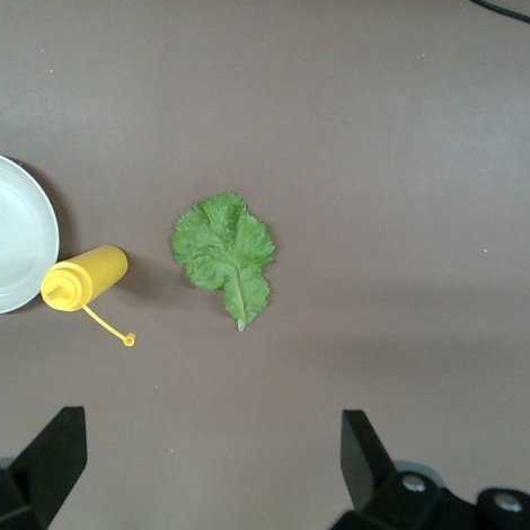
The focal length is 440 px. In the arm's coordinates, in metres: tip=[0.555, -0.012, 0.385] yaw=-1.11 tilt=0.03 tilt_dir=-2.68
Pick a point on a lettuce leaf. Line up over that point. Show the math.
Lettuce leaf: at (222, 245)
Going straight down, the gripper lands at: (234, 265)
Error right in the picture ≈ -0.013 m
Error up in the picture ≈ 0.025 m
Picture right, in the arm's axes = (cos(yaw), sin(yaw)) = (cos(-1.11), sin(-1.11)) = (0.445, -0.896)
Picture up, in the arm's axes = (-sin(yaw), cos(yaw)) = (0.896, 0.445)
Move = error right * picture right + error up * picture up = -0.013 * (0.445, -0.896) + 0.025 * (0.896, 0.445) = (0.017, 0.023) m
New position = tip + move = (0.555, -0.012) + (0.017, 0.023) = (0.572, 0.011) m
Length of the move = sqrt(0.017^2 + 0.023^2) = 0.029 m
Lined up before the move (within 0.02 m)? 0.029 >= 0.02, so no
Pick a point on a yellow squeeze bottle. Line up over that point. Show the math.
Yellow squeeze bottle: at (79, 279)
Going straight down, the gripper lands at: (234, 265)
Error right in the picture ≈ -0.140 m
Error up in the picture ≈ 0.009 m (as if seen from straight overhead; perspective puts the point's pixel below the landing spot)
Picture right, in the arm's axes = (cos(yaw), sin(yaw)) = (cos(-1.11), sin(-1.11)) = (0.445, -0.896)
Picture up, in the arm's axes = (-sin(yaw), cos(yaw)) = (0.896, 0.445)
Move = error right * picture right + error up * picture up = -0.140 * (0.445, -0.896) + 0.009 * (0.896, 0.445) = (-0.054, 0.129) m
New position = tip + move = (0.555, -0.012) + (-0.054, 0.129) = (0.501, 0.117) m
Length of the move = sqrt((-0.054)^2 + 0.129^2) = 0.140 m
Lined up before the move (within 0.02 m)? 0.140 >= 0.02, so no
